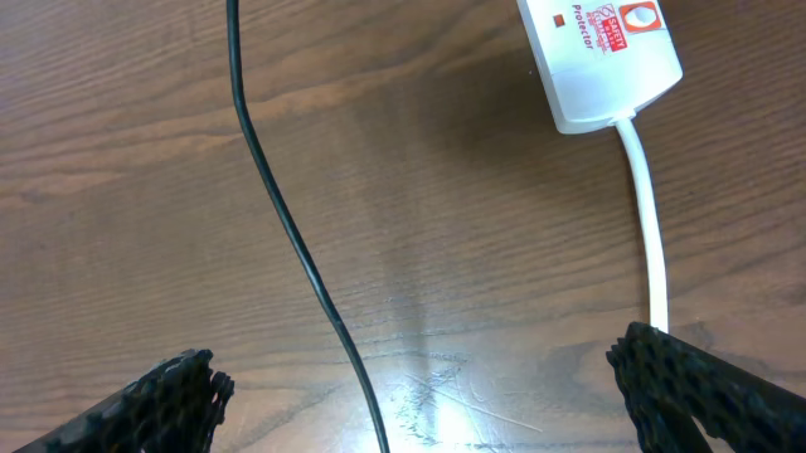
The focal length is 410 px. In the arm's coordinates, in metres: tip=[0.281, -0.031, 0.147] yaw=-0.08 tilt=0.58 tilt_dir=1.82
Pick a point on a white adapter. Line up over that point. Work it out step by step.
White adapter: pixel (602, 48)
Where the gripper would land: (453, 313)
Offset right in the image: about 0.082 m
Offset up in the image: about 0.143 m
Image right, in the arm's axes = (cos(yaw), sin(yaw)) = (cos(-0.08), sin(-0.08)) = (0.997, -0.080)
Image up, in the arm's axes = (-sin(yaw), cos(yaw)) = (0.080, 0.997)
Move = offset right * image right + offset up * image up = 0.082 * (0.997, -0.080) + 0.143 * (0.080, 0.997) = (0.093, 0.136) m
Goal = tip + move = (0.281, -0.031) + (0.093, 0.136) = (0.374, 0.105) m
Length of the move = sqrt(0.093^2 + 0.136^2) = 0.165 m
Lined up before moving (within 0.02 m)? 0.165 >= 0.02, so no
